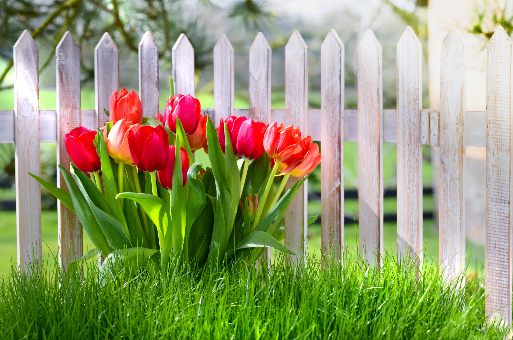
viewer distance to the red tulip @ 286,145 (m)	0.82
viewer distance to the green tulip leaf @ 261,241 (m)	0.82
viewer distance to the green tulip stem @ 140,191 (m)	0.90
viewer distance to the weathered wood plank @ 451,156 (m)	1.05
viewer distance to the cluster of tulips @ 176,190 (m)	0.80
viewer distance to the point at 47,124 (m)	1.07
